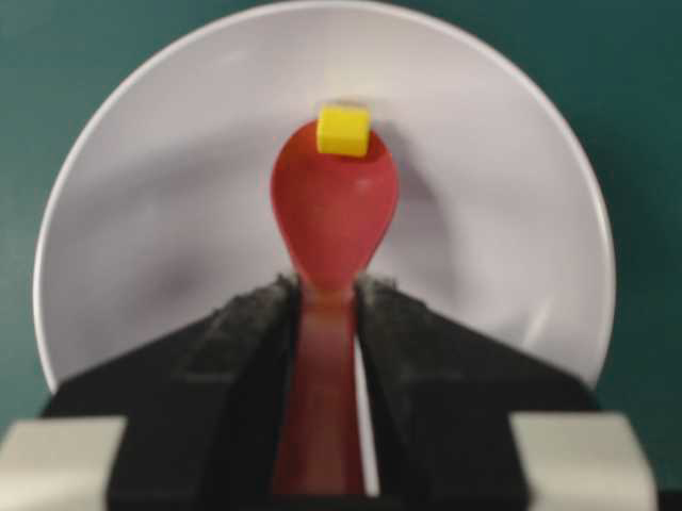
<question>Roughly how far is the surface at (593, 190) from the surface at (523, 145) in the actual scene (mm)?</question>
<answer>28 mm or so.</answer>
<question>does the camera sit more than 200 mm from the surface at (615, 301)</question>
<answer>Yes.</answer>
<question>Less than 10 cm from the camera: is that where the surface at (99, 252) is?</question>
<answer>No.</answer>
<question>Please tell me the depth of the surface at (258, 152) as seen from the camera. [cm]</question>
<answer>It's roughly 23.5 cm from the lens.</answer>
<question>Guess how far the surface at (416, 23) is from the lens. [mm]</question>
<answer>Around 191 mm.</answer>
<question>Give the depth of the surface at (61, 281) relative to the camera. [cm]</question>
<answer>Somewhere near 19.1 cm.</answer>
